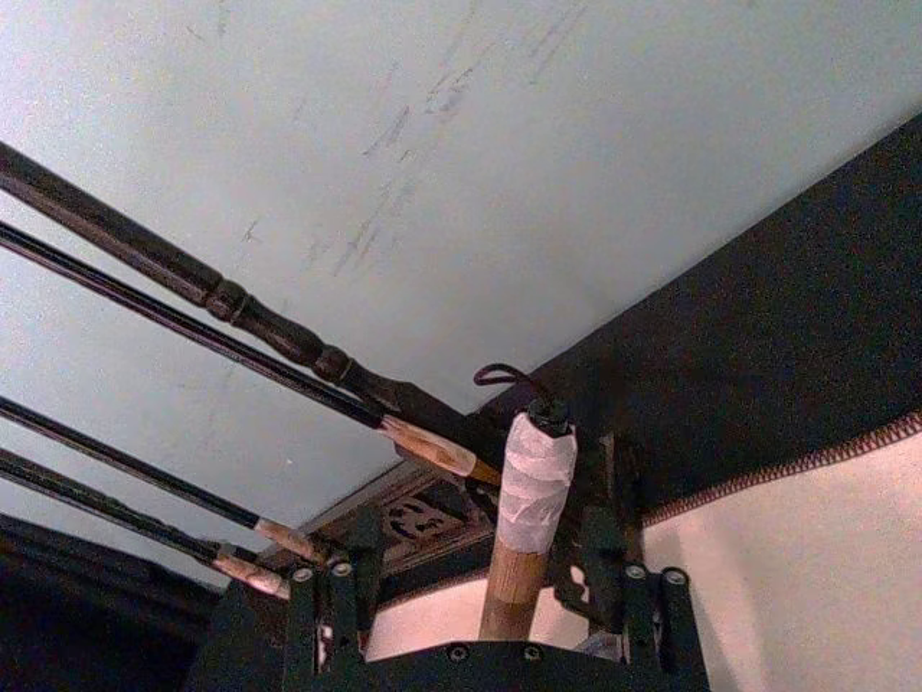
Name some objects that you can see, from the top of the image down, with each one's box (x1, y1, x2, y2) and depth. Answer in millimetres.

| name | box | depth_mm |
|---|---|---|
| black mat | [536, 115, 922, 509] | 243 |
| black mat | [0, 515, 219, 692] | 883 |

